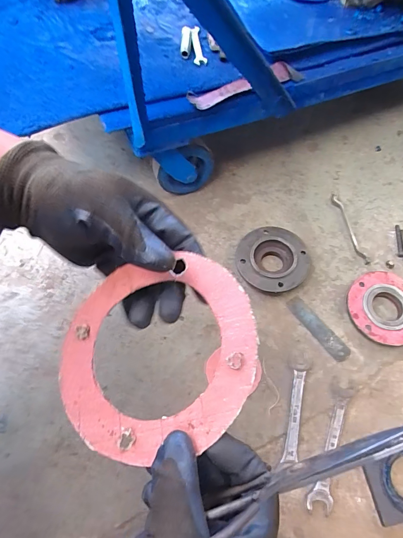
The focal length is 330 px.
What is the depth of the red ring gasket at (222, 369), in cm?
24.5
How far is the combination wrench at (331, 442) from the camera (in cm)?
55.0
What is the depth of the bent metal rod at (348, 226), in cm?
77.2
